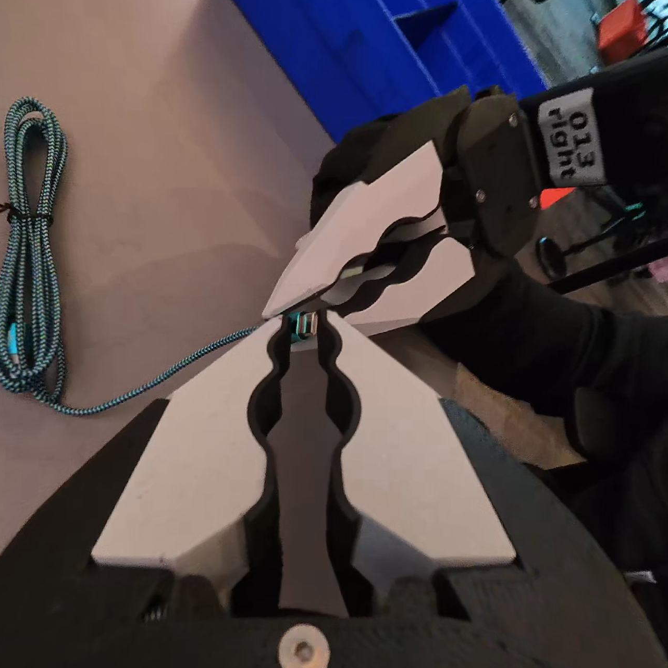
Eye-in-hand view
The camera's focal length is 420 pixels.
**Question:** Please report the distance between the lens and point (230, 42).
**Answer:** 360 mm

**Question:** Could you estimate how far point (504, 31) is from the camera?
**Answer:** 458 mm

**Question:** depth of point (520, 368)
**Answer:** 425 mm

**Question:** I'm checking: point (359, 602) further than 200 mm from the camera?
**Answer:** yes

